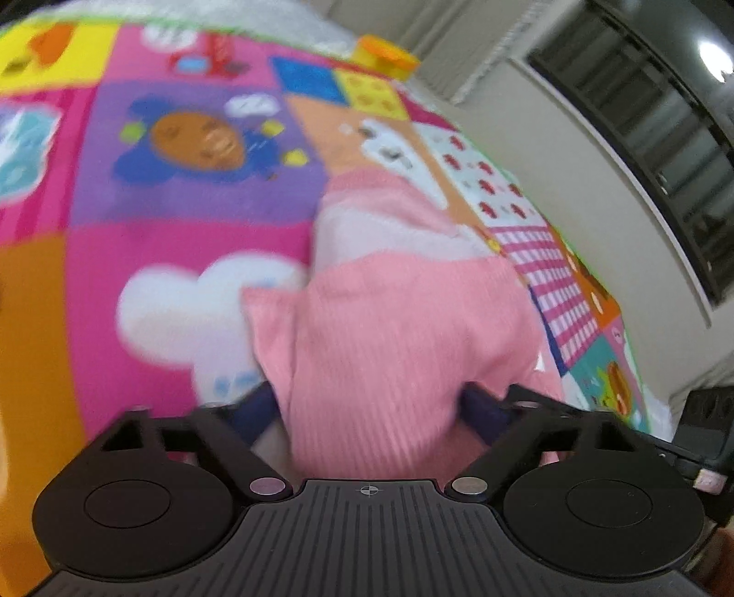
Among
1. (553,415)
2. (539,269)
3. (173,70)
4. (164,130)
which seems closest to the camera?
(553,415)

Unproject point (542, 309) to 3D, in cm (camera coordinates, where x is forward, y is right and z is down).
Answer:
(33.8, 18.8, 0.5)

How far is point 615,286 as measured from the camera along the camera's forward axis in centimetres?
118.4

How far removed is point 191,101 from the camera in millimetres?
228

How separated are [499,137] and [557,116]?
0.919 ft

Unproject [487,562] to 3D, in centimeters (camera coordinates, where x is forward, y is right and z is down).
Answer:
(4.1, 1.9, 4.1)

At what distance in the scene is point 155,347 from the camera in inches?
5.21

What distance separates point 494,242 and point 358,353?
284 mm

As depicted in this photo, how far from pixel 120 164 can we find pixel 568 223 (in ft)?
4.838

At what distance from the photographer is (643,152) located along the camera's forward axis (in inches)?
38.53

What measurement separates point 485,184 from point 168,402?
0.461 metres

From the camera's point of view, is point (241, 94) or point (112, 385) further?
point (241, 94)

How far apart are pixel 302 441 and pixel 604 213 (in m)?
1.457

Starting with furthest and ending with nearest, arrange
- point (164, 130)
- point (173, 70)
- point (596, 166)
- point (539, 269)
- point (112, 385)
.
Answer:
point (596, 166) → point (539, 269) → point (173, 70) → point (164, 130) → point (112, 385)

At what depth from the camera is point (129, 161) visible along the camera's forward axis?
167 millimetres

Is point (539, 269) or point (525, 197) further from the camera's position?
point (525, 197)

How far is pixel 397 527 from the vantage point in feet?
0.167

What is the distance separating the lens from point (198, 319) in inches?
5.95

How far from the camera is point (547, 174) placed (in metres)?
1.209

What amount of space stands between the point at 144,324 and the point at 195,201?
0.086 metres

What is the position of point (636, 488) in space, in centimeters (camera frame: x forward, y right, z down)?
(4.7, 5.6, 3.8)

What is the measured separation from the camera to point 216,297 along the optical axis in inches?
6.38

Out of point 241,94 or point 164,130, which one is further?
point 241,94
